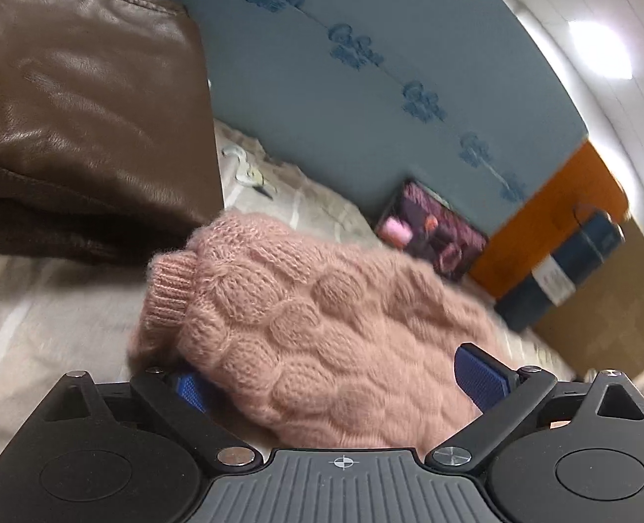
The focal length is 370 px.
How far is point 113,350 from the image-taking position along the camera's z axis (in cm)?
11.6

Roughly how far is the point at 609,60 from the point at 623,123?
1201 millimetres

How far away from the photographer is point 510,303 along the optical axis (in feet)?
1.606

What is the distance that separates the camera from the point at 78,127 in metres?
0.108

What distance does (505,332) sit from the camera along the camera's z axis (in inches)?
17.94

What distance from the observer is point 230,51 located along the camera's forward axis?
0.867 feet

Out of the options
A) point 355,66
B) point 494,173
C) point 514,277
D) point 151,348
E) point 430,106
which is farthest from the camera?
point 514,277

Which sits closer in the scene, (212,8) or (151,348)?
(151,348)

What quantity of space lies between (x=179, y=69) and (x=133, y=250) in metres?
0.112

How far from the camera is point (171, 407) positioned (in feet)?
0.258

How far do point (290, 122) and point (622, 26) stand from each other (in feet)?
10.808

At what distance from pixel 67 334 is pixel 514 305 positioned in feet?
1.735

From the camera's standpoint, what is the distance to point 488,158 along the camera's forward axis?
0.371 meters

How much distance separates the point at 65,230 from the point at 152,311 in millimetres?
62

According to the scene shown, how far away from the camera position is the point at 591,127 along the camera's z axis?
11.546 feet

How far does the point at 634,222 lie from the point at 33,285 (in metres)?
0.738

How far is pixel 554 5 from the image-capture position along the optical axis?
7.716ft

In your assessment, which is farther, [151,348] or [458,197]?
[458,197]

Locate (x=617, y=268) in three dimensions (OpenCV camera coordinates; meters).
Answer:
(0.528, 0.014, 0.503)

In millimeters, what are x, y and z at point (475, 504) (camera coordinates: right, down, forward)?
(24, 39, 46)

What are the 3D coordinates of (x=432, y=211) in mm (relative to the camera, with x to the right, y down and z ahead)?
(121, -55, 392)

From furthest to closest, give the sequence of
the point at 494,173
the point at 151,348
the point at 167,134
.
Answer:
the point at 494,173 → the point at 167,134 → the point at 151,348

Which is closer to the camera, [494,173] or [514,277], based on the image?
[494,173]
